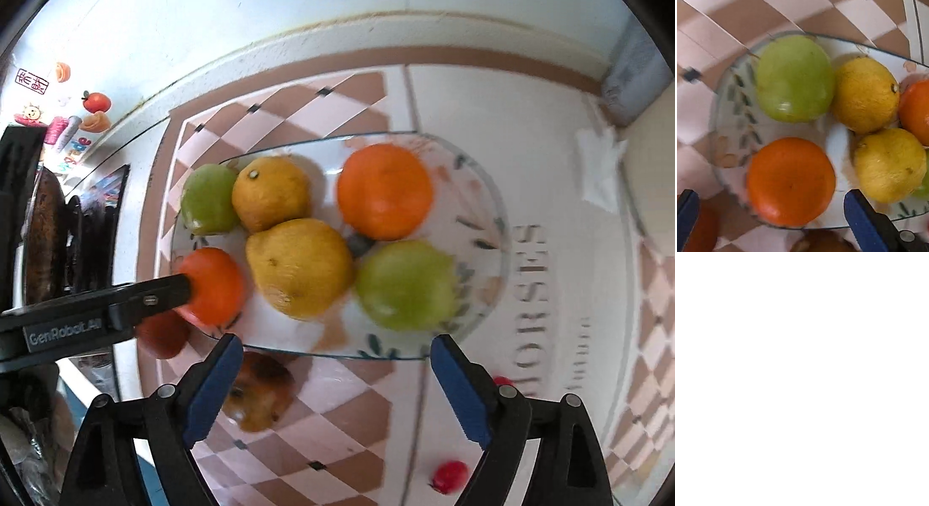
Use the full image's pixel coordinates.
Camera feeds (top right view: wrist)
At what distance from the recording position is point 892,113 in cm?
15.2

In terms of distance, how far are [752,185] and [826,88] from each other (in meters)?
0.081

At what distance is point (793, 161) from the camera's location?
0.136 meters

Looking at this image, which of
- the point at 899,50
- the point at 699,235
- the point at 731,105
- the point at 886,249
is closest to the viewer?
the point at 886,249

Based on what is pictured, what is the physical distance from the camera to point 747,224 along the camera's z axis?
0.591 ft

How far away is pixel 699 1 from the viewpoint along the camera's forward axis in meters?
0.163

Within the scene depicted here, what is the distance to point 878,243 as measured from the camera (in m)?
0.076

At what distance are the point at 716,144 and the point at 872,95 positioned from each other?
4.54 inches

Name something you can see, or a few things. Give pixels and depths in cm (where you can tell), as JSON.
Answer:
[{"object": "reddish-orange fruit", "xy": [698, 232], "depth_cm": 12.6}, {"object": "orange", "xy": [791, 181], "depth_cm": 13.2}, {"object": "glass plate", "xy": [730, 90]}]

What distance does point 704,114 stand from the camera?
0.554 ft

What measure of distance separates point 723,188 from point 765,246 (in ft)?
0.236

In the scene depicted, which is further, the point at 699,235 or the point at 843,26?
the point at 843,26

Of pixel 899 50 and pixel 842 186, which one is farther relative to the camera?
pixel 899 50

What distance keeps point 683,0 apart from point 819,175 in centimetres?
19.7

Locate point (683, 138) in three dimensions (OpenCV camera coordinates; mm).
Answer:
(-101, 11, 164)

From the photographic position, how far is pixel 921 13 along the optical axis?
0.238 meters

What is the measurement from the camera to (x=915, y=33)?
0.232m

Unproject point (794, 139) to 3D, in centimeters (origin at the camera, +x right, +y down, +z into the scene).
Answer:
(-0.6, 1.0, 14.9)
